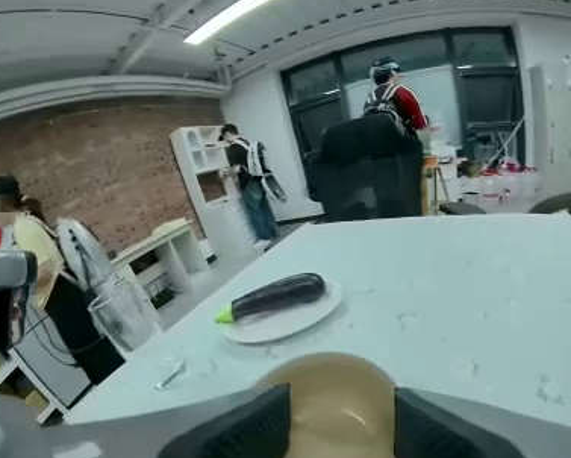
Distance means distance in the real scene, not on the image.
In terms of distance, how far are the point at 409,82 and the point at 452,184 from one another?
5.437 feet

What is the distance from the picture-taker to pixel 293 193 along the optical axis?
397.4 centimetres

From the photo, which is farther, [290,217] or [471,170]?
[290,217]

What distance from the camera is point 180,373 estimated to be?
0.256m

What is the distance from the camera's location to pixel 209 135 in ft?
11.601

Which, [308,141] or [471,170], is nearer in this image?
[471,170]

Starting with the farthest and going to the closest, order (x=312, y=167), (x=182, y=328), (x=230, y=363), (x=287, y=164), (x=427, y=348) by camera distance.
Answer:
(x=287, y=164)
(x=312, y=167)
(x=182, y=328)
(x=230, y=363)
(x=427, y=348)

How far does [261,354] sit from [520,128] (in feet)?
13.508

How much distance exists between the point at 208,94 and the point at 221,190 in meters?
1.584

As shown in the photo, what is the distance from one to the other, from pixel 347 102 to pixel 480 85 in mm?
1977

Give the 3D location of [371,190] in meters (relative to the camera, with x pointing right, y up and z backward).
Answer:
(0.365, 0.178, -0.955)

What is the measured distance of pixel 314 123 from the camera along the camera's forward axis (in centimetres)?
375.4

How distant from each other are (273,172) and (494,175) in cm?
333.3

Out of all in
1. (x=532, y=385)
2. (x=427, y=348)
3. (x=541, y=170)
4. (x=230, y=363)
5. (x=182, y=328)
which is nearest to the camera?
(x=532, y=385)

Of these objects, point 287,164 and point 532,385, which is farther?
point 287,164

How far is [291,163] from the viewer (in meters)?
3.829

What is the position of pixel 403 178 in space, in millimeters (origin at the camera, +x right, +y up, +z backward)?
(481, 231, -885)

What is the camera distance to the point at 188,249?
276.1 cm

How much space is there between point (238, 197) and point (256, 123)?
1403mm

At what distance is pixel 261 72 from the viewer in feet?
11.806

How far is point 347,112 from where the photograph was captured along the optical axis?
11.190 ft

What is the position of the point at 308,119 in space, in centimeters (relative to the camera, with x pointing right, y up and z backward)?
(32.0, 183.7, -378.0)

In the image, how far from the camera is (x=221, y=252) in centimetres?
347.4
